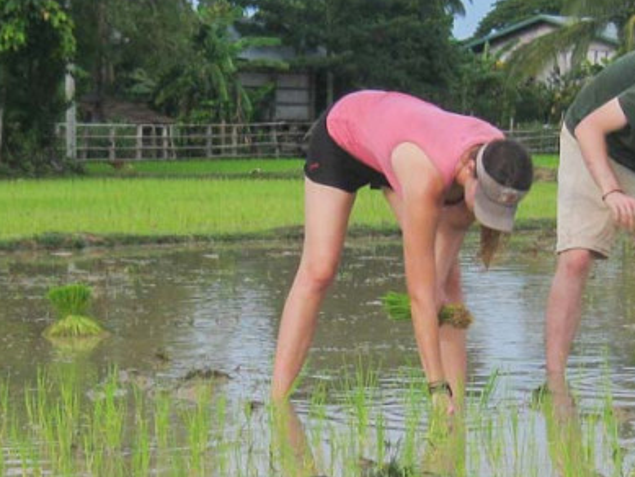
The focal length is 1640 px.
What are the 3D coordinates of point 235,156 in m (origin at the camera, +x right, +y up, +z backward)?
(-1.65, 1.66, -33.22)

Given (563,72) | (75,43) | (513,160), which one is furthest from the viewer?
(563,72)

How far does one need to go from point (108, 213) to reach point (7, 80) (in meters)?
9.87

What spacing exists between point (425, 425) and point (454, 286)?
22.1 inches

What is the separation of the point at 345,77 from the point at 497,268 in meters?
25.8

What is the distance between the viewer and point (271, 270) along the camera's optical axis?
10035 mm

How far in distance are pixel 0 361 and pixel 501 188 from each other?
2760 mm

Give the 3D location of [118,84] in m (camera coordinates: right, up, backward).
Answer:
(-4.21, 3.26, -34.70)

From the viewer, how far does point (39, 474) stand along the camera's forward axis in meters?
4.12

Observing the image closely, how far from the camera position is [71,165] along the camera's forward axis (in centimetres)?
2625

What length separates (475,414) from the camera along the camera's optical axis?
492 centimetres

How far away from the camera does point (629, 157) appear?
5.39 m

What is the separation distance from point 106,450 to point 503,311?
3.72 m

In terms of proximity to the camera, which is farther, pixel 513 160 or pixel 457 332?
pixel 457 332

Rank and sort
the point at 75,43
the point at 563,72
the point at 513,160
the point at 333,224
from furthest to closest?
the point at 563,72 > the point at 75,43 > the point at 333,224 > the point at 513,160

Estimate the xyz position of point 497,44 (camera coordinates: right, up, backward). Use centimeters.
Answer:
(466, 503, -4368)

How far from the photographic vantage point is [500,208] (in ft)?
13.6

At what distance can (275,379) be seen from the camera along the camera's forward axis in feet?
16.2

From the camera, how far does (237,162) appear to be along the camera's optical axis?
103 feet

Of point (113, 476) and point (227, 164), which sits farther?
point (227, 164)

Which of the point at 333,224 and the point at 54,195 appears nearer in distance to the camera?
the point at 333,224

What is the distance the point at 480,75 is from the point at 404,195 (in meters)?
32.9

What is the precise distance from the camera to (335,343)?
22.1 feet
